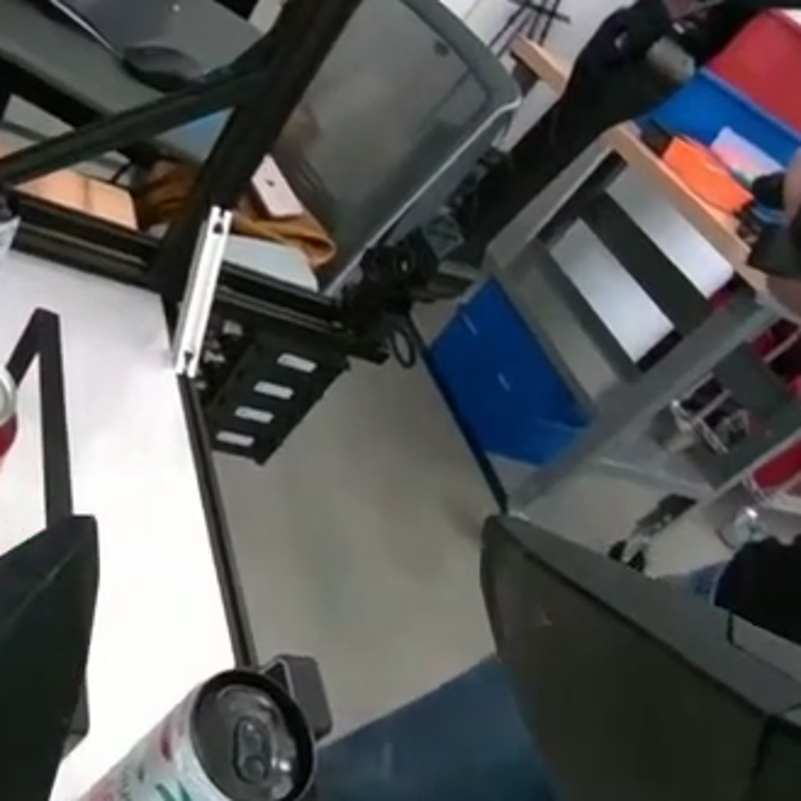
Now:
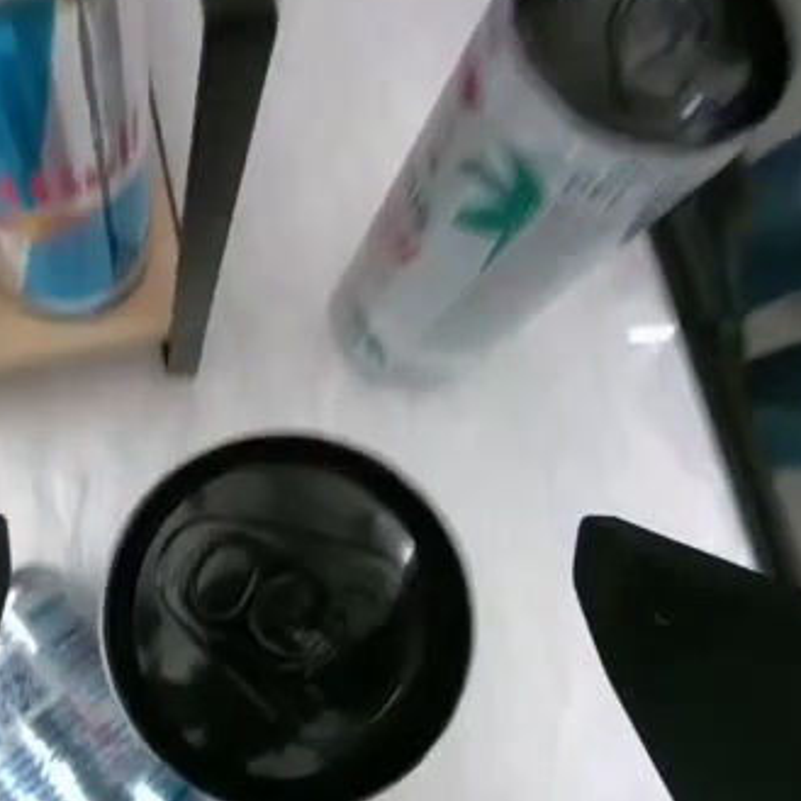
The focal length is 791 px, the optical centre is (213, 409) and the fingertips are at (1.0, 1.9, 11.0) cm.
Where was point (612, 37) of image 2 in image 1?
[236, 742]
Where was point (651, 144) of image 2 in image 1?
out of view
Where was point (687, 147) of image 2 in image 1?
out of view
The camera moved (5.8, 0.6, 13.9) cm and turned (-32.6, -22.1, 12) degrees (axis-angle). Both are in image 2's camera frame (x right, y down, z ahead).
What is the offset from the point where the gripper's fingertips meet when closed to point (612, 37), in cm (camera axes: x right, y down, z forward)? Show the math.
Match in image 1: (236, 742)
Lens distortion: small
With the camera's turn undone = (236, 742) rotated by (32.6, 22.1, -12) degrees = (580, 232)
Shift in y = 232 − 37 = 195 px
Pixels from centre = 232 − 409 = -177 px
Depth = (focal length × move down − pixels from centre × move ahead) ÷ shift = (791 × 0.6 − (-177) × 13.9) ÷ 195 = (474.6 − (-2460.3)) ÷ 195 = 2934.9 ÷ 195 = 15.1 cm
Right of the camera = (x − centre x) × depth ÷ focal length = (612 − 213) × 15.1 ÷ 791 = 7.6 cm
Down from the camera = (y − centre y) × depth ÷ focal length = (37 − 409) × 15.1 ÷ 791 = -7.1 cm
Offset = (right, down, depth) − fingertips = (7.6, -7.1, 15.1) − (1.0, 1.9, 11.0) = (6.6, -9.0, 4.1) cm
Would the fingertips close on that exact spot? no
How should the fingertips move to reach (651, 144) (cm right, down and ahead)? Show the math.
Match in image 1: out of view, so can't triangulate
Depth ≈ 13.8 cm
Right of the camera = (x − centre x) × depth ÷ focal length = (651 − 213) × 13.8 ÷ 791 = 7.6 cm
Down from the camera = (y − centre y) × depth ÷ focal length = (144 − 409) × 13.8 ÷ 791 = -4.6 cm
Offset = (right, down, depth) − fingertips = (7.6, -4.6, 13.8) − (1.0, 1.9, 11.0) = (6.6, -6.5, 2.8) cm
Would the fingertips close on that exact spot? no
